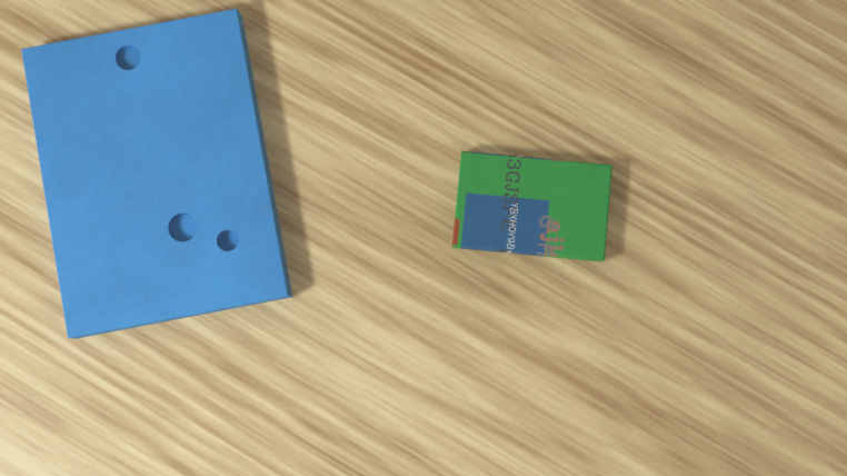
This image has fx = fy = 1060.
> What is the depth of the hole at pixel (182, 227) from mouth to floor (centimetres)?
0.6 cm
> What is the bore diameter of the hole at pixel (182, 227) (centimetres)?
1.5 cm
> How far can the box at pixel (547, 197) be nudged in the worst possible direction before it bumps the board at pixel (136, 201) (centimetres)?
8.5 cm
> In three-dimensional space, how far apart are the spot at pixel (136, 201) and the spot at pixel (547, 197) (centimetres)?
20.7 cm
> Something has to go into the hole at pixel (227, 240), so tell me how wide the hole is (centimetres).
1.1 cm
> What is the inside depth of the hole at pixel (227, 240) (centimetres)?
0.6 cm
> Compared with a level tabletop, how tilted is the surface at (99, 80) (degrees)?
0°
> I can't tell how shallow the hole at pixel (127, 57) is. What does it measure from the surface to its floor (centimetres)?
0.5 cm
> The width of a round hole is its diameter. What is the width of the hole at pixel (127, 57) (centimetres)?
1.3 cm
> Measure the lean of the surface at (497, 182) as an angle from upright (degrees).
90°
